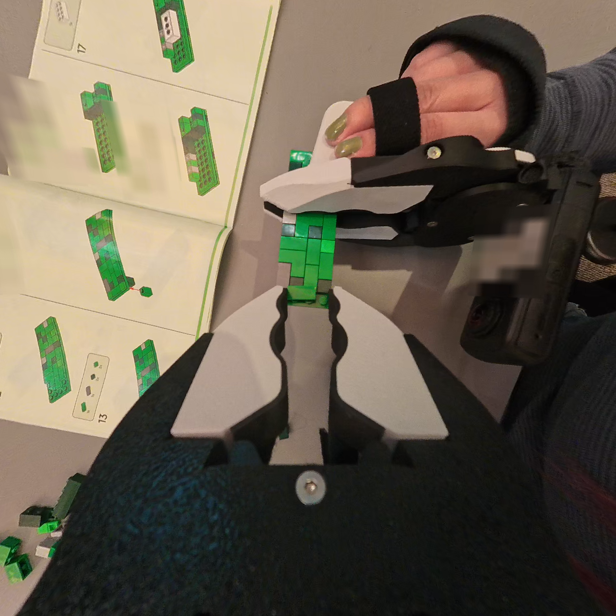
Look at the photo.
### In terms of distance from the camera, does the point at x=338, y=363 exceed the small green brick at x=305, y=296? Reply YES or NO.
NO

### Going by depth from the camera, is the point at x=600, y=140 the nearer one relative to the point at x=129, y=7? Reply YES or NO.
YES

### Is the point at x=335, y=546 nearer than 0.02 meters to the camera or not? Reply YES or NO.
NO

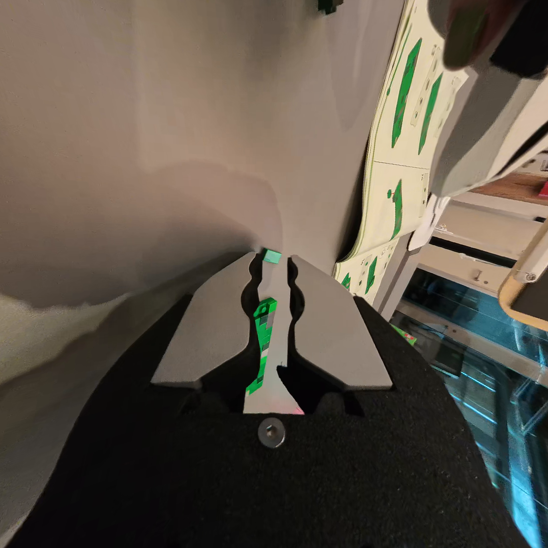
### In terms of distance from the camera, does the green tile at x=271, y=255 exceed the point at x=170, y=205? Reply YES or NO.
YES

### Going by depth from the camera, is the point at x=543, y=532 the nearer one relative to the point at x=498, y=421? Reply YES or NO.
YES

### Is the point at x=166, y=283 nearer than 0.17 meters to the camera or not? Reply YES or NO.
YES

